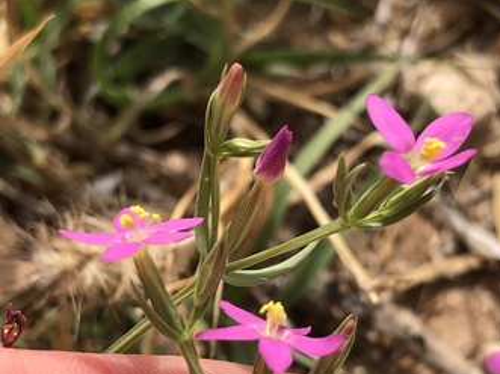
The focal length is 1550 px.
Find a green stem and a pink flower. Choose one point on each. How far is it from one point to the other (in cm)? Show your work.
Green stem: pixel (233, 267), depth ≈ 13.0 cm
Pink flower: pixel (272, 335), depth ≈ 12.2 cm
Offset in the image plane ≈ 0.6 cm
Depth offset = 13.0 - 12.2 = 0.8 cm
Total distance = √(offset in the image plane² + depth offset²) = √(0.6² + 0.8²) = 1.0 cm
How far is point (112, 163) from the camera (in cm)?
19.2
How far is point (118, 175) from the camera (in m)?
0.189
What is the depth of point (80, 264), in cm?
15.4
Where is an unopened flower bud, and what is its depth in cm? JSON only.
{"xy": [274, 156], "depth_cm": 12.4}
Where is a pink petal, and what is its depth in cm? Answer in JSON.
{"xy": [230, 334], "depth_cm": 11.8}
